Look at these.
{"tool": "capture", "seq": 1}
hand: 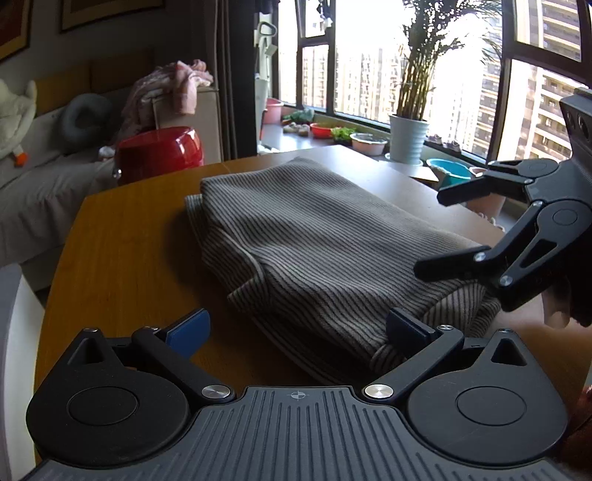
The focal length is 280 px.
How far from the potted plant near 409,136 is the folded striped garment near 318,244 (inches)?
About 75.7 inches

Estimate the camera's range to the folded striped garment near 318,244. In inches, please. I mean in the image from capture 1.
About 8.7 inches

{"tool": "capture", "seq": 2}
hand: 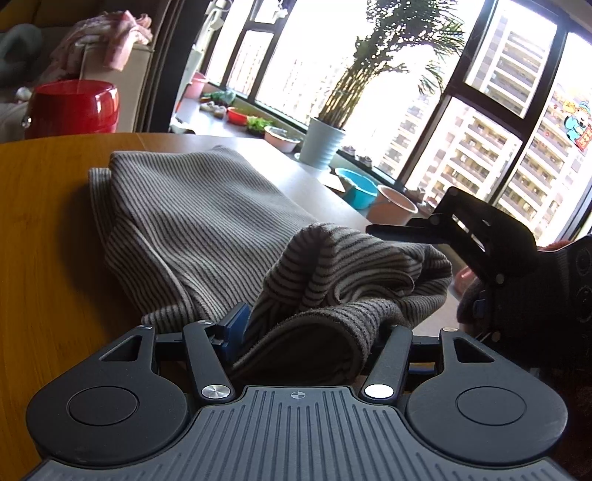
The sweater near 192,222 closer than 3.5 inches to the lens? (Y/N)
N

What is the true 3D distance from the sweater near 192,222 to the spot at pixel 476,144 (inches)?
About 83.7 inches

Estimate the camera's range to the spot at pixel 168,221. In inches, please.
About 6.8 inches

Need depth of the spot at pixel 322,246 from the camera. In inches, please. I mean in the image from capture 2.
About 4.6 inches

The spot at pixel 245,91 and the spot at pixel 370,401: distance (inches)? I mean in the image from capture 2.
About 138.8 inches

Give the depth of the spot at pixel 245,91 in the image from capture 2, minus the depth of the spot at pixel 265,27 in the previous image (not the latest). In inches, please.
55.2 inches

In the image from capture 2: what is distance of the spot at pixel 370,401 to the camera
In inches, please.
About 2.3 inches

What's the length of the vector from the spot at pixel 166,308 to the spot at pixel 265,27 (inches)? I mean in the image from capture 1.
About 83.7 inches

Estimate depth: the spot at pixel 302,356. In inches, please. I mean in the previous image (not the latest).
About 6.3 inches

